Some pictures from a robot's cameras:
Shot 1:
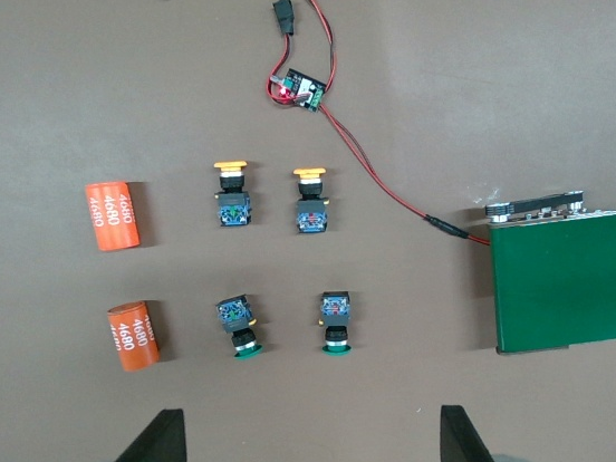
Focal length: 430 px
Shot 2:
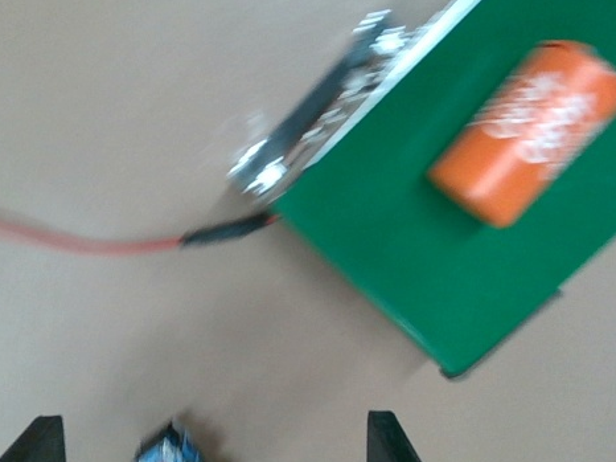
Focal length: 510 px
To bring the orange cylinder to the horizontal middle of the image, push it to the left.
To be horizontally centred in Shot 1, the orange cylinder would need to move right.
